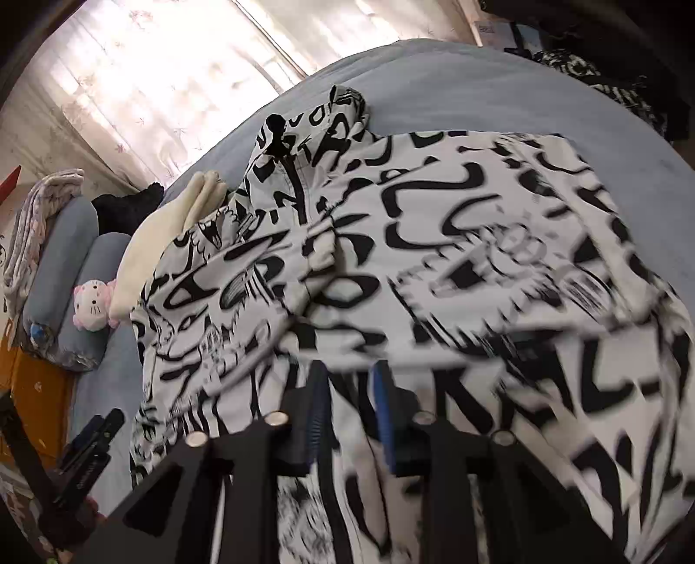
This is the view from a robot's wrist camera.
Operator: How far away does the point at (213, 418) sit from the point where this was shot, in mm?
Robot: roughly 230 mm
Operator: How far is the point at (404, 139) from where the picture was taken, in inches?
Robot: roughly 11.8 in
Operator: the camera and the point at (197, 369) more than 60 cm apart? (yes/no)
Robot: no
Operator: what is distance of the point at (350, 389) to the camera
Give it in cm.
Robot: roughly 17.7 cm
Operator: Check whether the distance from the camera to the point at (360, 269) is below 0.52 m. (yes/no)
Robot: yes
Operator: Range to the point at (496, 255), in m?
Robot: roughly 0.179 m
